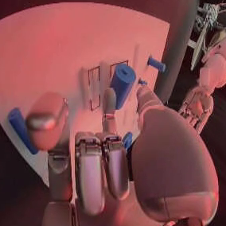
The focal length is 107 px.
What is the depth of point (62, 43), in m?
0.09
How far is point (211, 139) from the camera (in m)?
1.06
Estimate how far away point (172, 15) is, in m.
0.25
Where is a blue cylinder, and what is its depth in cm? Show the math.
Pixel: (122, 83)
Opposite edges: (111, 83), (131, 88)
Size in pixels = sqrt((131 - 111)**2 + (88 - 83)**2) = 21 px
Real size ~ 3.1 cm
Depth = focal length * real size / size in pixels = 107 * 3.1 / 21 = 15.8 cm
